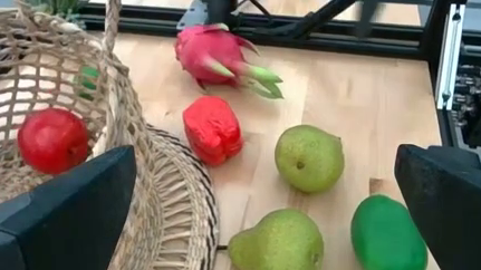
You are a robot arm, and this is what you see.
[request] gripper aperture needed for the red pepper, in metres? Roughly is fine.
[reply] about 0.07 m
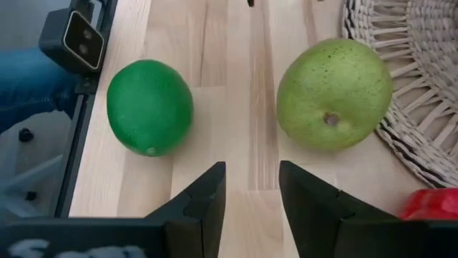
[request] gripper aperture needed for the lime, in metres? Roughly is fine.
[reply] about 0.06 m
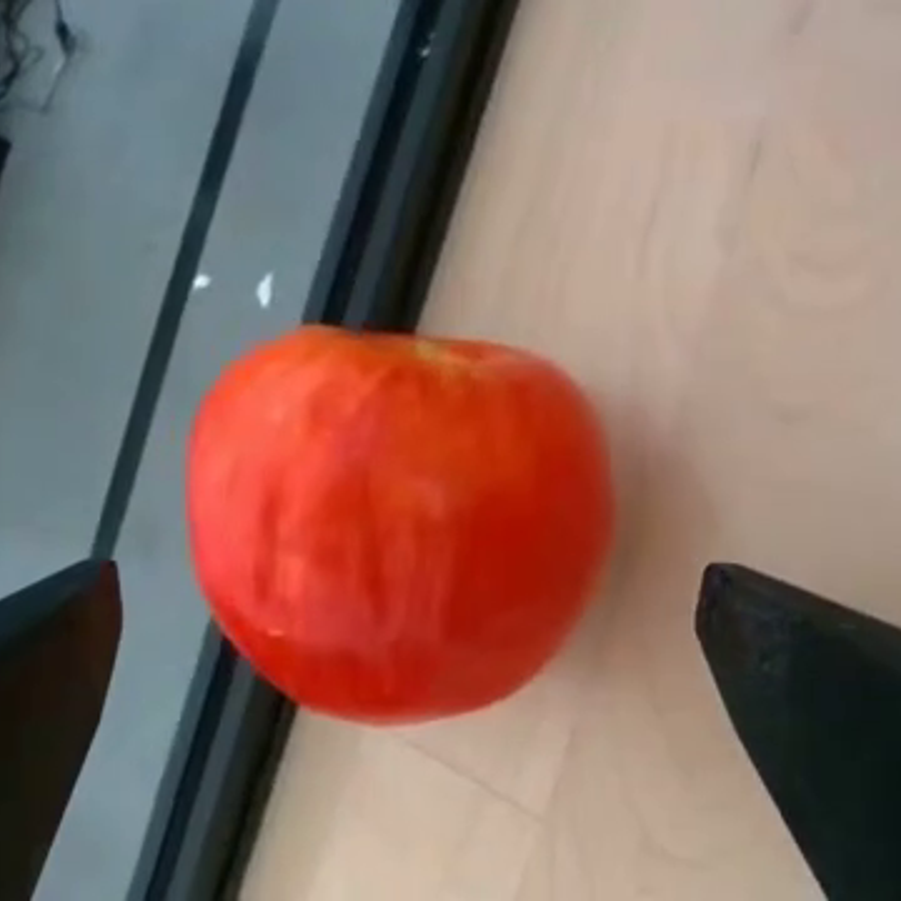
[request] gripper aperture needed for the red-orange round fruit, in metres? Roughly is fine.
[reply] about 0.07 m
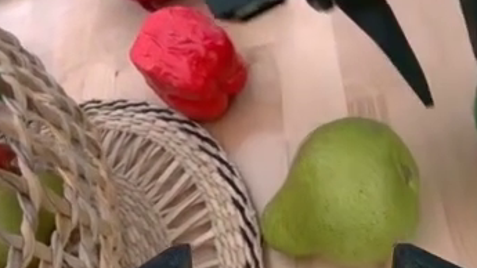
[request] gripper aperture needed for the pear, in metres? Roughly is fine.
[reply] about 0.07 m
